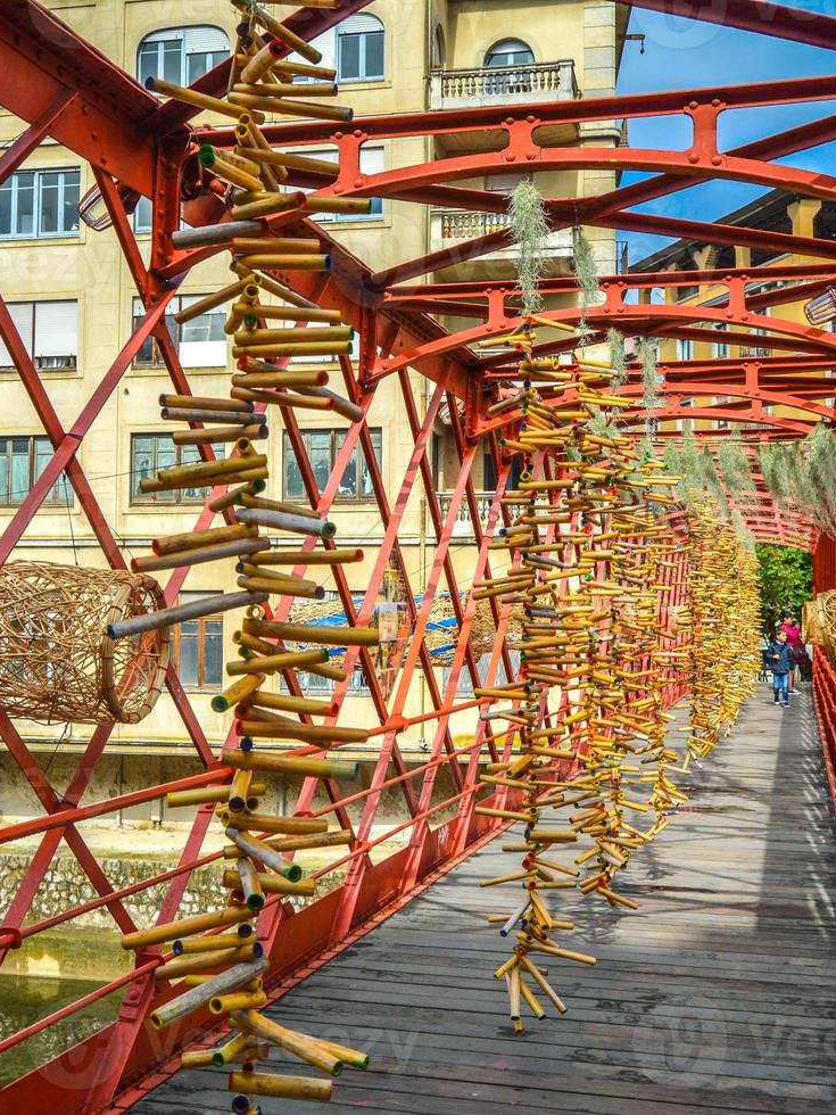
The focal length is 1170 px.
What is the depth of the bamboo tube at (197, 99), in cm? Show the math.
Edge pixels: (145, 83), (248, 115)
Actual size ≈ 21.6 cm
Size in the image = sqrt((248 - 145)^2 + (115 - 83)^2) = 108 px
Depth = focal length * actual size / size in the image = 1170 * 21.6 / 108 = 234.0 cm
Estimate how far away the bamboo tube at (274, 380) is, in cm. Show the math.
Edge pixels: (231, 379), (329, 379)
Actual size ≈ 17.2 cm
Size in the image = 329 - 231 = 98 px
Depth = focal length * actual size / size in the image = 1170 * 17.2 / 98 = 205.3 cm
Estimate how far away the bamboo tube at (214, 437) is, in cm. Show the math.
Edge pixels: (173, 439), (267, 429)
Actual size ≈ 17.6 cm
Size in the image = sqrt((267 - 173)^2 + (439 - 429)^2) = 95 px
Depth = focal length * actual size / size in the image = 1170 * 17.6 / 95 = 216.8 cm
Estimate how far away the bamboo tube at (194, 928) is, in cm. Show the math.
Edge pixels: (121, 944), (251, 911)
Actual size ≈ 24.1 cm
Size in the image = sqrt((251 - 121)^2 + (944 - 911)^2) = 134 px
Depth = focal length * actual size / size in the image = 1170 * 24.1 / 134 = 210.4 cm
